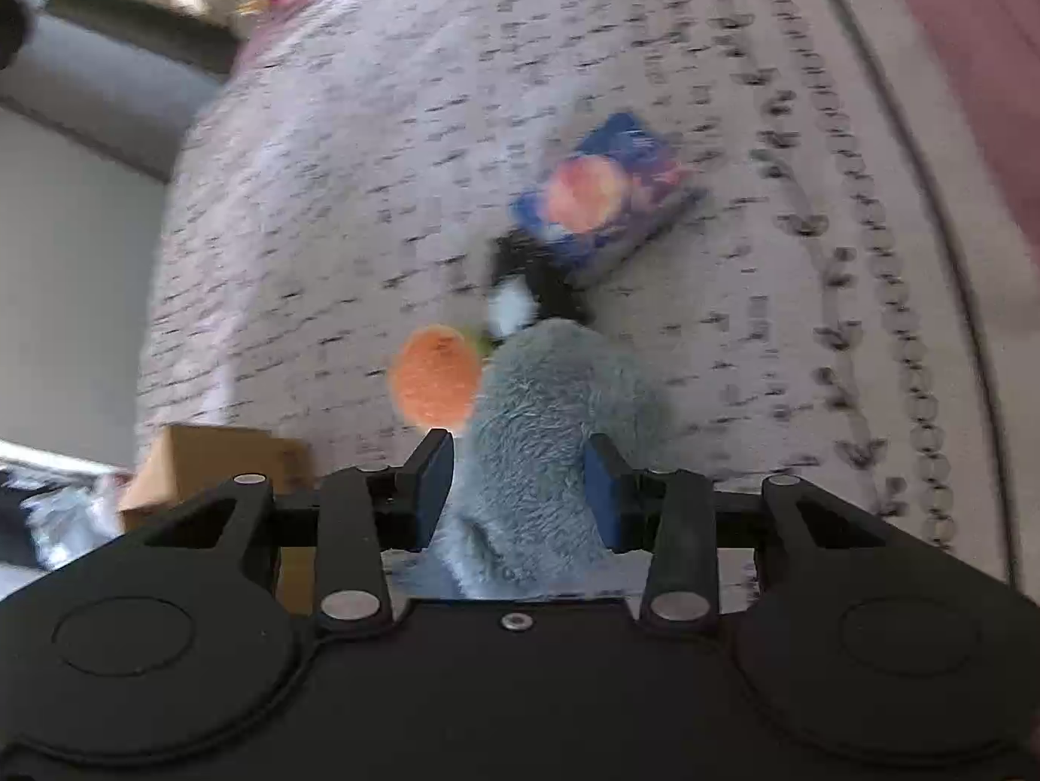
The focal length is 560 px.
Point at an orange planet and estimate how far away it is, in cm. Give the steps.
Location: (585, 190)
Edge pixels: (567, 230), (603, 156)
Span in pixels = √((603 − 567)² + (230 − 156)²) = 82 px
Actual span ≈ 3.6 cm
Depth = focal length × actual span ÷ span in pixels = 560 × 3.6 ÷ 82 = 24.6 cm
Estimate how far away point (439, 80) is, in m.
0.344
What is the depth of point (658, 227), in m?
0.235
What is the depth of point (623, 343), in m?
0.231
